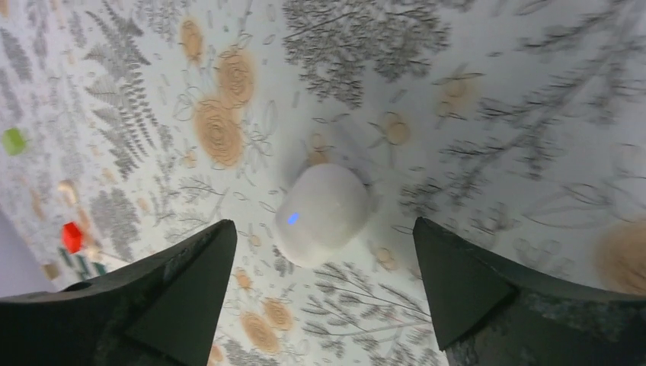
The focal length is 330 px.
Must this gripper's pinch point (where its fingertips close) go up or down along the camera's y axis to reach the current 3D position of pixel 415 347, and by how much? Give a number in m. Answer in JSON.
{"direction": "down", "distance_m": 0.072}

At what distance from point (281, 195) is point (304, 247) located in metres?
0.043

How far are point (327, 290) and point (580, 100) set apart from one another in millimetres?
161

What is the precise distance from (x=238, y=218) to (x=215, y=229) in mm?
109

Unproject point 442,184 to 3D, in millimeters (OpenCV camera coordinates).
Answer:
(50, -1, 141)

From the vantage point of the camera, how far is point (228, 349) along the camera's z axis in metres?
0.324

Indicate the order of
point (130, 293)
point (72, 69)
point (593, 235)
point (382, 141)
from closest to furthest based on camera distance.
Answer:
point (130, 293), point (593, 235), point (382, 141), point (72, 69)

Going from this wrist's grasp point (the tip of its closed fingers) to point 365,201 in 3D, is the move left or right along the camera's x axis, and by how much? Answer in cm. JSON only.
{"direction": "right", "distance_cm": 2.0}

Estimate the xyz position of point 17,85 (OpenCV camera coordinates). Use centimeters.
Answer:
(-36.3, -11.9, 38.4)

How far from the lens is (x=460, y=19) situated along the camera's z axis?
115 millimetres

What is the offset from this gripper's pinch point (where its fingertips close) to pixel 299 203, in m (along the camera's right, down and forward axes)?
(-0.012, -0.010, 0.011)

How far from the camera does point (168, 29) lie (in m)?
0.202

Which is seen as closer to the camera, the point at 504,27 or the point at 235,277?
the point at 504,27

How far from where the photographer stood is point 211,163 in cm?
22.7

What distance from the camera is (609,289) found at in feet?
0.393

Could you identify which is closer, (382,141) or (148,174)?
(382,141)

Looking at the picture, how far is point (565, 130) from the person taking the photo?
0.361ft

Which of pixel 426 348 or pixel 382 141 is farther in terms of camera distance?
pixel 426 348

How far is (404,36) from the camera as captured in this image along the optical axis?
12.8cm

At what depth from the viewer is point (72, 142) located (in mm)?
352

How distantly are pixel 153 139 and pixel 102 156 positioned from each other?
0.109m

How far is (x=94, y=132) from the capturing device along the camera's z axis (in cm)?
31.3

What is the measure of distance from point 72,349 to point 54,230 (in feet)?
2.026

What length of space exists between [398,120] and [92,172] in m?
0.353

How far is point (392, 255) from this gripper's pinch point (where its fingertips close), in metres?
0.044

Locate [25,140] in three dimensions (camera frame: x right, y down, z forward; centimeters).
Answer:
(-40.7, -6.2, 44.1)

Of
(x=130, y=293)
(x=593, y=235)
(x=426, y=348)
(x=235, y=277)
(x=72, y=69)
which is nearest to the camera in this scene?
(x=130, y=293)
